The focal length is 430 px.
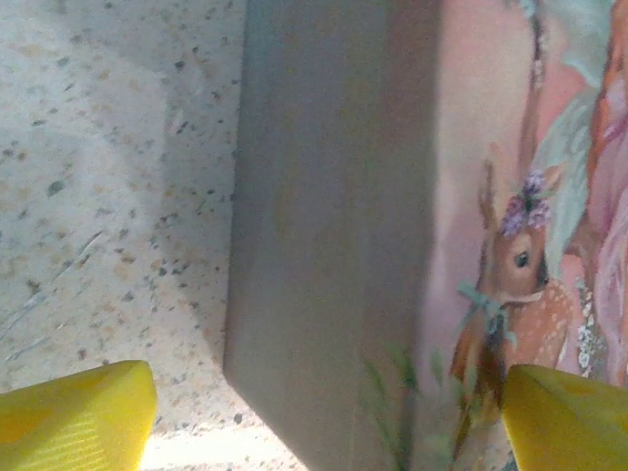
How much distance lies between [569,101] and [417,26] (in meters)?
0.042

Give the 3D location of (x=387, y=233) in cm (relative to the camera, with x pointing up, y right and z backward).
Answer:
(0.0, 1.4, -7.9)

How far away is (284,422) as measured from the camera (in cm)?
11.1

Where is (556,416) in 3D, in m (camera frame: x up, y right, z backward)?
(-0.031, 0.041, -0.073)

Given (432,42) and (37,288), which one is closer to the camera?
(432,42)

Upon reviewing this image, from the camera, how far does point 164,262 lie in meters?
0.134

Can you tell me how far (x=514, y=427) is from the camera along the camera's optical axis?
8.9 centimetres

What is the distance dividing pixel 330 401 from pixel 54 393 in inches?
2.06

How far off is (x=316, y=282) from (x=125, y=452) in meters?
0.050

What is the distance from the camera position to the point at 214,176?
0.139 metres

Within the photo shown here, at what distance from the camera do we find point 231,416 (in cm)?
15.3

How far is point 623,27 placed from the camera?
0.326ft

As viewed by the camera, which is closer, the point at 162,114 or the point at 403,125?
the point at 403,125

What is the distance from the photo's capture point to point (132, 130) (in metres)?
0.124

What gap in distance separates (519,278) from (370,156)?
0.040m

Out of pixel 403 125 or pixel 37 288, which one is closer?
pixel 403 125

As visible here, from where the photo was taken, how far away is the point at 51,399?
0.241 ft

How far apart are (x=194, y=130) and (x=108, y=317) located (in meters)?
0.061

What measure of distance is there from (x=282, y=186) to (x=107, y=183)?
5.1 cm

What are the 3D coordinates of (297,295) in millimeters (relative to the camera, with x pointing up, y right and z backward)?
(-15, -4, -106)

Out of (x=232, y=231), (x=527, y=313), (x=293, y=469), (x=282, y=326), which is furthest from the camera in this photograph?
(x=293, y=469)

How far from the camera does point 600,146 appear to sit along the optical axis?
0.101m

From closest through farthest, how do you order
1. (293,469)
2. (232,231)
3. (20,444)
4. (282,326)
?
(20,444)
(282,326)
(232,231)
(293,469)
